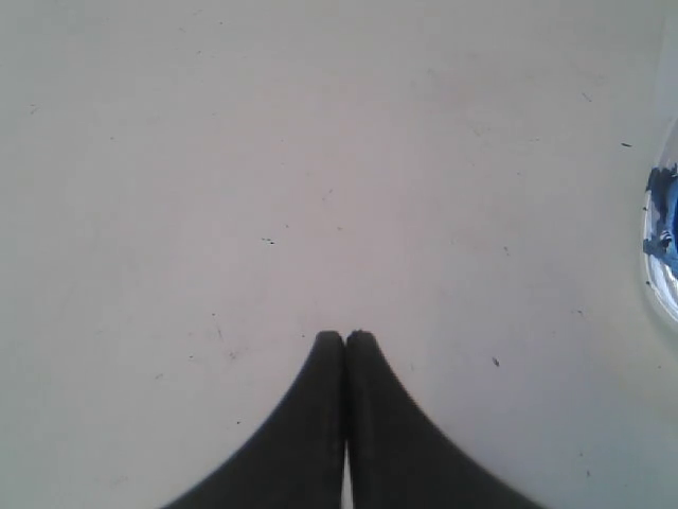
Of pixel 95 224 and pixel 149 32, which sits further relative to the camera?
pixel 149 32

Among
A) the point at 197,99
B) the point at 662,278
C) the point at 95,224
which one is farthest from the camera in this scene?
the point at 197,99

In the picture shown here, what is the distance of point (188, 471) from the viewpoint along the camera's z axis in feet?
0.743

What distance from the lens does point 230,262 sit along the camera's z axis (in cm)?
31.1

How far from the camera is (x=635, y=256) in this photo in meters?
0.307

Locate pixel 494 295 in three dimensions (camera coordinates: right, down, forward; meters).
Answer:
(0.086, 0.035, 0.288)

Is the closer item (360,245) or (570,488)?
(570,488)

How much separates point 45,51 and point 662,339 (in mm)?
566

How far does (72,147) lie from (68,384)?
0.211 metres

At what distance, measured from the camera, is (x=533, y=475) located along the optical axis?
0.726ft

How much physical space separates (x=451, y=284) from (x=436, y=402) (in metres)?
0.073

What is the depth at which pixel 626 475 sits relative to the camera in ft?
0.721

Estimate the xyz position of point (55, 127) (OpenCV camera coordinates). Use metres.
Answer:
(-0.226, -0.082, 0.421)

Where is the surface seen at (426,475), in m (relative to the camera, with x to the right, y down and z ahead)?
(0.011, 0.030, 0.066)

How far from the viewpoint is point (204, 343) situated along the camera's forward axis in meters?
0.271

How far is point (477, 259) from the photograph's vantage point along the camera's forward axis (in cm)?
30.8

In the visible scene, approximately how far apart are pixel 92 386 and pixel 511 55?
432 mm

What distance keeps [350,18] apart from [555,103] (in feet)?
0.788

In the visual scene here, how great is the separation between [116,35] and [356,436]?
56.0 centimetres

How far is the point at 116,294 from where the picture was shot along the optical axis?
0.971 feet

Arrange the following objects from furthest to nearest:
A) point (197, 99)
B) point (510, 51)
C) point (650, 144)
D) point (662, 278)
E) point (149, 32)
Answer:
1. point (149, 32)
2. point (510, 51)
3. point (197, 99)
4. point (650, 144)
5. point (662, 278)

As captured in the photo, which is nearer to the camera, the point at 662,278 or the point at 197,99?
the point at 662,278

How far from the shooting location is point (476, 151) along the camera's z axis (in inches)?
15.12
